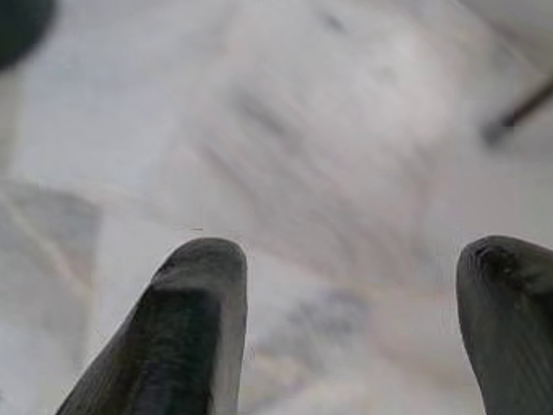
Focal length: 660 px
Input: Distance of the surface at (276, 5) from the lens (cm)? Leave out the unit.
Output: 88.5
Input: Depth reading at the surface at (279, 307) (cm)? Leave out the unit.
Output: 73.9
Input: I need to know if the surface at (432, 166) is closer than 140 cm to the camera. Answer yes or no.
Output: yes
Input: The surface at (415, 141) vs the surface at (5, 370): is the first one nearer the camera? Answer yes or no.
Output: no
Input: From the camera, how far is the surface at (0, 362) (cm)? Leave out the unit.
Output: 70.9
